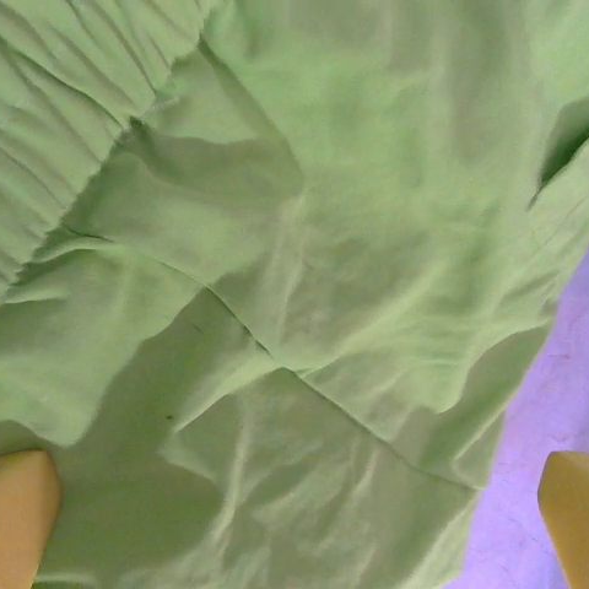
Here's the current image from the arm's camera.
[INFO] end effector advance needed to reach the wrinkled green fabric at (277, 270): 3.7 centimeters
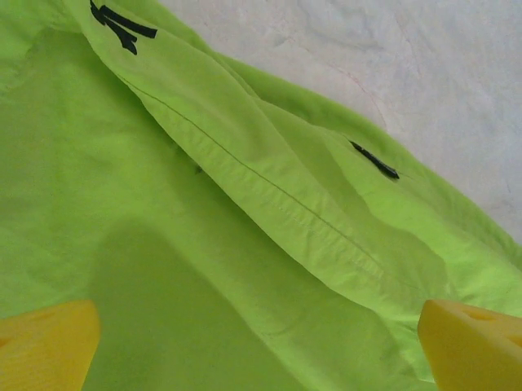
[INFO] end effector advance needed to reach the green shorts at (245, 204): 7.5 centimeters
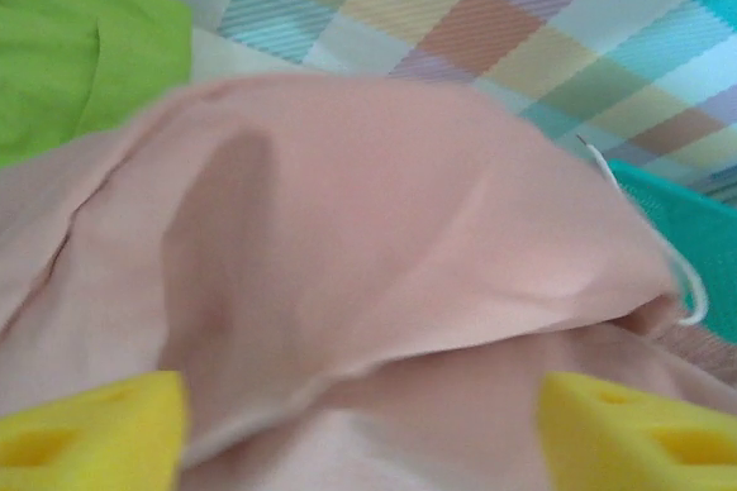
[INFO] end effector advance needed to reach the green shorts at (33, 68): 25.3 centimeters
